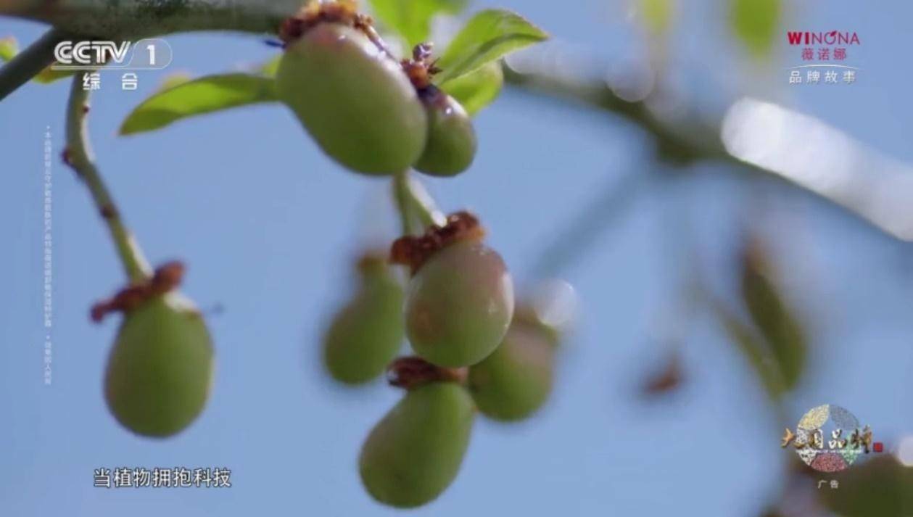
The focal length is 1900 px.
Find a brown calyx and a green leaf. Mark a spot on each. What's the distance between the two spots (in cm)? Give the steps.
Brown calyx: at (434, 239), depth ≈ 14.4 cm
Green leaf: at (197, 101), depth ≈ 14.2 cm
Offset in the image plane ≈ 2.1 cm
Depth offset = 14.4 − 14.2 = 0.2 cm
Straight-line distance = √(offset in the image plane² + depth offset²) = √(2.1² + 0.2²) = 2.1 cm
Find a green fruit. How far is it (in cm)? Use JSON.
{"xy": [352, 99], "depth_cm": 13.0}
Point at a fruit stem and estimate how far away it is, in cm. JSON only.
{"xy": [98, 185], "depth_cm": 14.6}
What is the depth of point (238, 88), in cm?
13.9
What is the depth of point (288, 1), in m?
0.137
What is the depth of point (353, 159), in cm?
13.0
